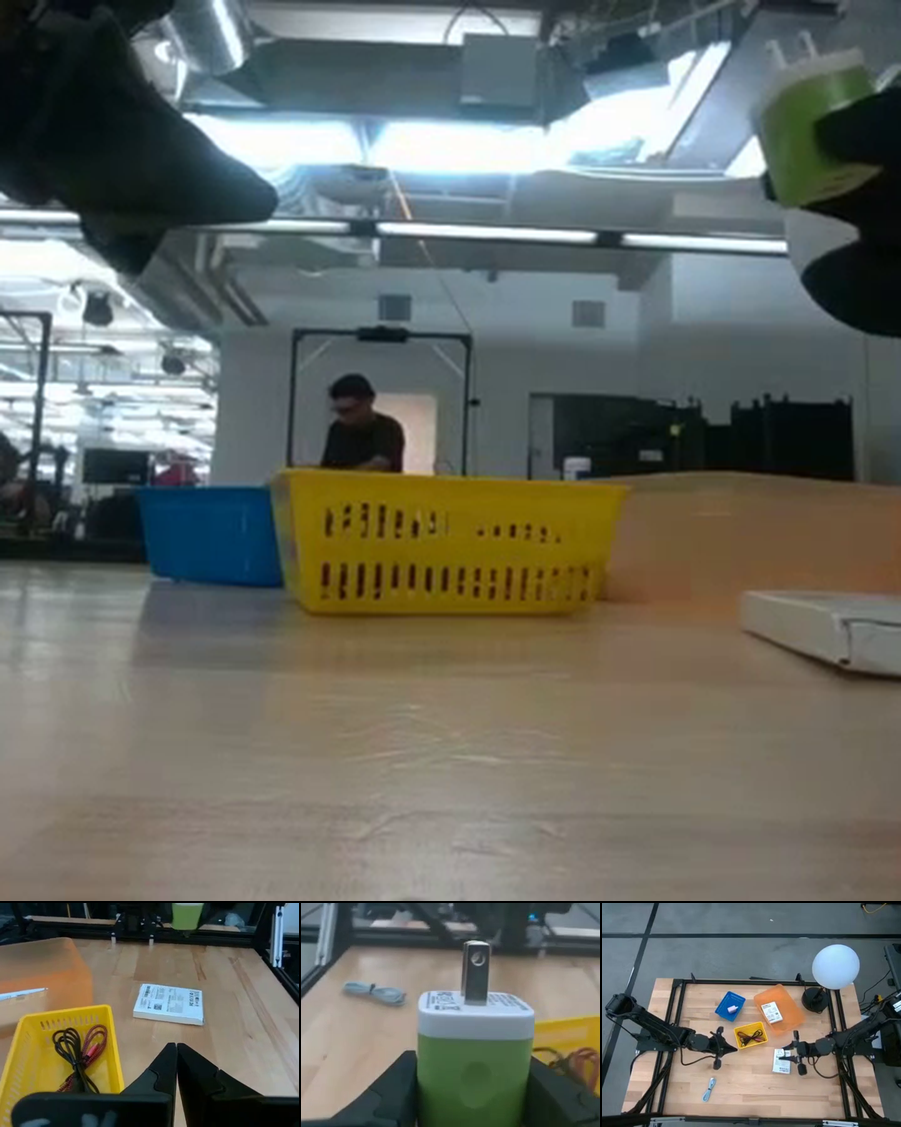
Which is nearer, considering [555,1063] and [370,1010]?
[555,1063]

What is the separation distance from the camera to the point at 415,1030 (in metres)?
0.395

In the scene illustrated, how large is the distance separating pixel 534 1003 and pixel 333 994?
31.4 cm

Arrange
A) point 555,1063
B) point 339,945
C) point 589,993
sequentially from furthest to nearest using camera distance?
point 339,945, point 589,993, point 555,1063

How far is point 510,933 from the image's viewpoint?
2.007ft

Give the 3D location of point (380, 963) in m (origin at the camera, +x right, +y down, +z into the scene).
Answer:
(-0.134, -0.097, 0.568)

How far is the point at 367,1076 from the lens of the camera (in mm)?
322

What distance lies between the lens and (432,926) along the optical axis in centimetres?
61.4

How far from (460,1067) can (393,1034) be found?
318 mm

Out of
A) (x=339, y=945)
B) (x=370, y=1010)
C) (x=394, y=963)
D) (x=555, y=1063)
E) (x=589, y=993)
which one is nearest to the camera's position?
(x=555, y=1063)

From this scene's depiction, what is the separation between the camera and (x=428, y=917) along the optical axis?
60.3 centimetres

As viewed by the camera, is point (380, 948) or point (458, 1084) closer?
point (458, 1084)

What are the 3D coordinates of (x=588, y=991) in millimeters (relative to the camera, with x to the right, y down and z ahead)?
(227, -39, 500)

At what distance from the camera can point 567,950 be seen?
624 millimetres

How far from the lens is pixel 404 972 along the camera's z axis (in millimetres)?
544

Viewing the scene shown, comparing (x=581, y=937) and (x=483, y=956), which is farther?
(x=581, y=937)

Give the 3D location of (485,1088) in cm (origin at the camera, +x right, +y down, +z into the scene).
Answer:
(0.9, 2.0, 8.1)

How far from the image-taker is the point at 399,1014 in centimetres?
42.6

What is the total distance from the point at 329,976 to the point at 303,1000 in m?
0.082

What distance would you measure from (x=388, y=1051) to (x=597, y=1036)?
240 millimetres

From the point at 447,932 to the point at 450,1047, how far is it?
22.59 inches

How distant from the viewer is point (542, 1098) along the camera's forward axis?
0.082m

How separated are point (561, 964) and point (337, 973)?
0.420 metres
